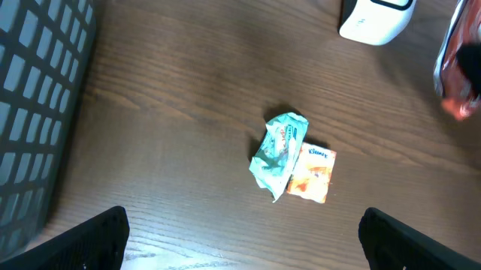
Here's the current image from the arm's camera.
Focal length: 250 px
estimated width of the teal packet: 4.8 cm
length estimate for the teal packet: 10.9 cm
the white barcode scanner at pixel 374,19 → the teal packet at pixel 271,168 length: 26.9 cm
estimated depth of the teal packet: 31.4 cm
